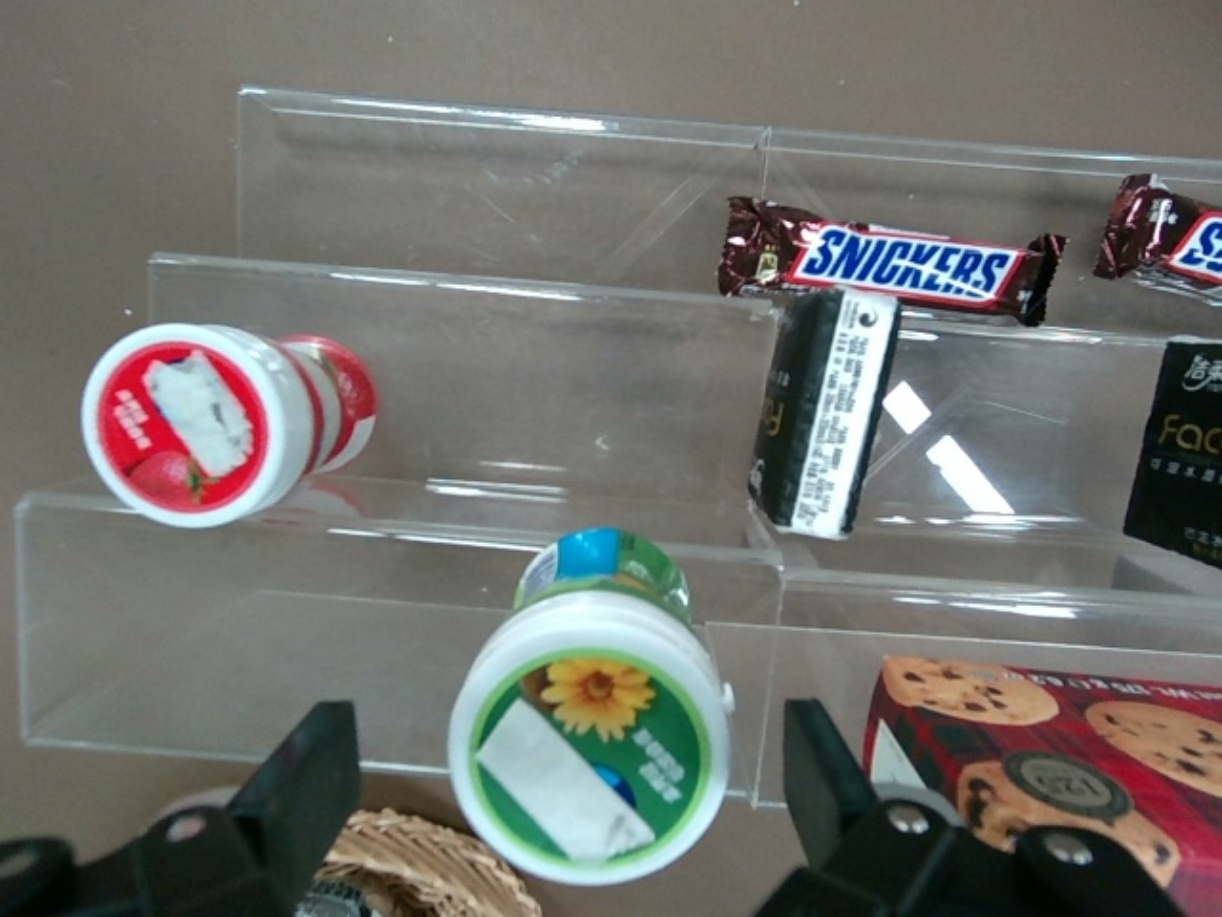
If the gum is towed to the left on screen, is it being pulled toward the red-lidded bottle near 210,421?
yes
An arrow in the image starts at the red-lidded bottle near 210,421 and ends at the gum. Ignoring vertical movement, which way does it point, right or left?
right
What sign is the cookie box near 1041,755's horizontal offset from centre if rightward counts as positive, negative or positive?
positive
